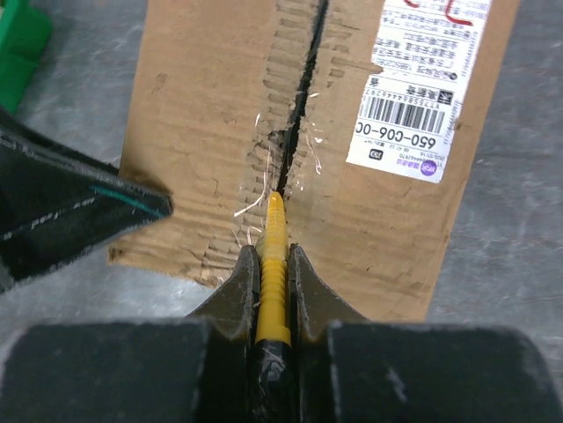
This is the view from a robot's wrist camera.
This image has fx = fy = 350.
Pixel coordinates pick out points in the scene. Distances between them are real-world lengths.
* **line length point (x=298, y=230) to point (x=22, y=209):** 132 millimeters
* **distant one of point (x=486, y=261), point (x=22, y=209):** point (x=486, y=261)
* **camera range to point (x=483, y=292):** 364 millimeters
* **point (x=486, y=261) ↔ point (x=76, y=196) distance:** 378 millimeters
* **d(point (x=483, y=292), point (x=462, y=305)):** 26 millimeters
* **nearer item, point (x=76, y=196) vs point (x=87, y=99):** point (x=76, y=196)
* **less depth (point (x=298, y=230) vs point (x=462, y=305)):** point (x=298, y=230)
